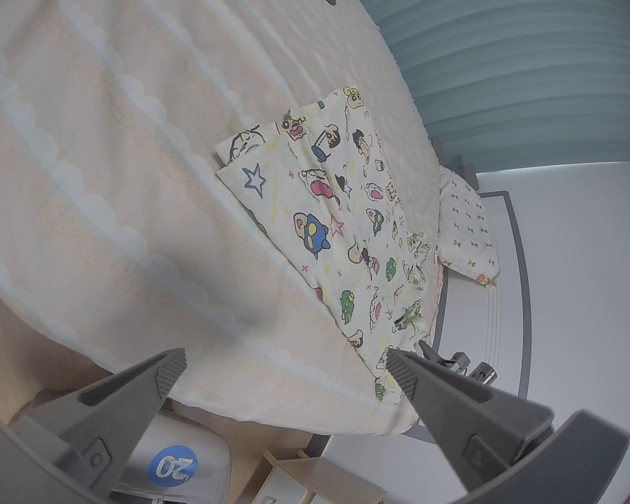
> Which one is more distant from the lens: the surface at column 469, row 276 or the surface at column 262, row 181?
surface at column 469, row 276
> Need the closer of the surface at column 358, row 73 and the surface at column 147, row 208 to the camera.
surface at column 147, row 208
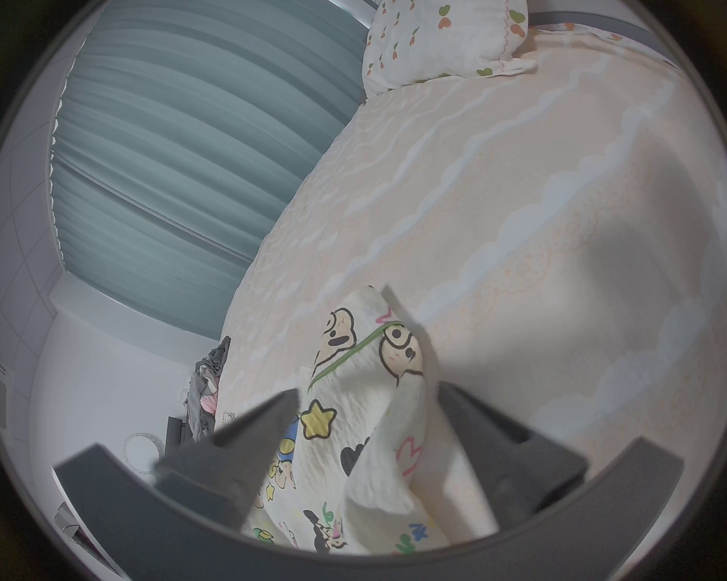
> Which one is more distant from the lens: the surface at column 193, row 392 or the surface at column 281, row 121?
surface at column 281, row 121
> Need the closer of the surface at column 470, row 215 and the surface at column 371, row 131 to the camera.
surface at column 470, row 215
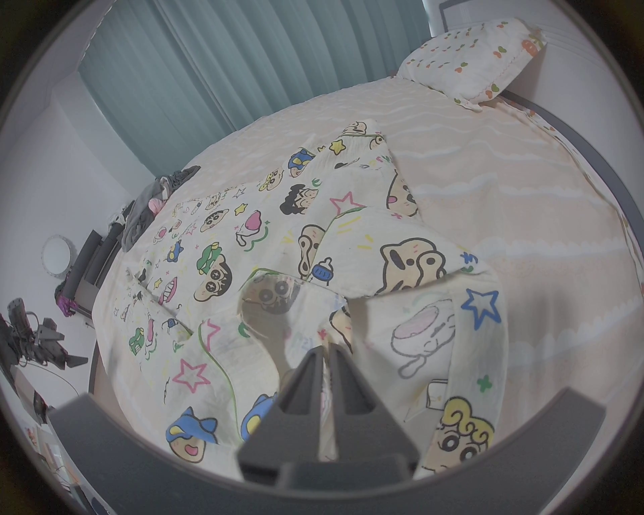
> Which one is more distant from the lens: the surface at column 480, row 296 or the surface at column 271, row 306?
surface at column 271, row 306
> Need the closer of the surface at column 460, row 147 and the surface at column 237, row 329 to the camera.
surface at column 237, row 329
